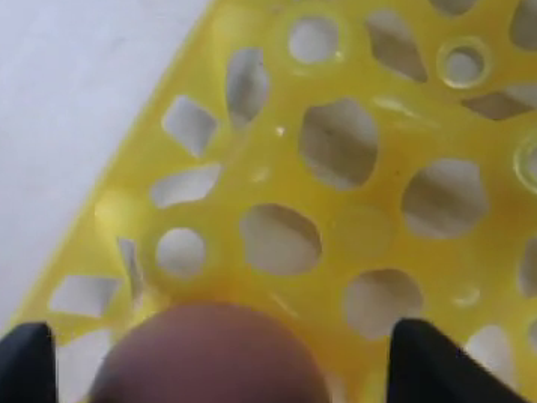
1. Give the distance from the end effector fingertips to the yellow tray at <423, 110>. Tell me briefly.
The distance from the fingertips to the yellow tray at <423, 110> is 63 millimetres.
